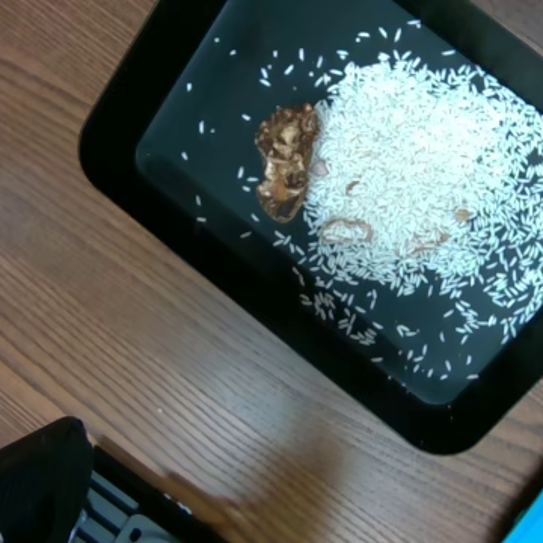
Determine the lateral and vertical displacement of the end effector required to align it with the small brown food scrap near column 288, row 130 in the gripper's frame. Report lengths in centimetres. You'd move 1.9 centimetres to the left and 2.7 centimetres up.
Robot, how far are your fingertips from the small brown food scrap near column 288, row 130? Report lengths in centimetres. I estimate 19.3 centimetres.
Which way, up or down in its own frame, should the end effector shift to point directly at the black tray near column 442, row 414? For pointing at the black tray near column 442, row 414, the required vertical shift in the gripper's own frame is down.
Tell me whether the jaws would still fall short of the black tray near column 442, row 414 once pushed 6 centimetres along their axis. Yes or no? Yes
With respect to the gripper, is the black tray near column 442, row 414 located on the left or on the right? For the black tray near column 442, row 414, it's right.
